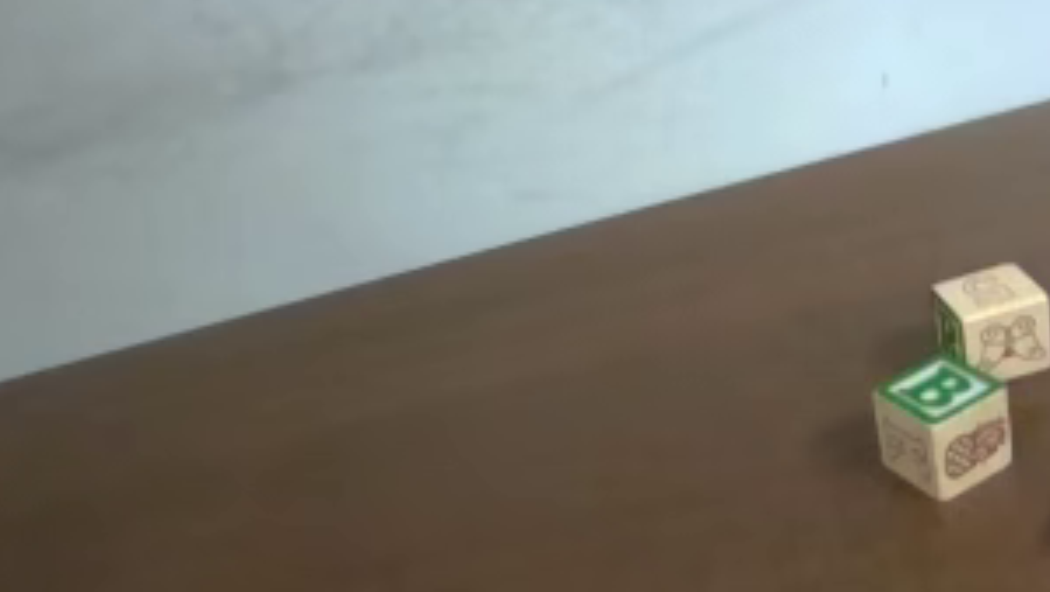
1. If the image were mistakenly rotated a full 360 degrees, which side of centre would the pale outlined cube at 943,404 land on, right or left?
right
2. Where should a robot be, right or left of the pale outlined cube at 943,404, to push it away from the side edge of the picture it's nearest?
right
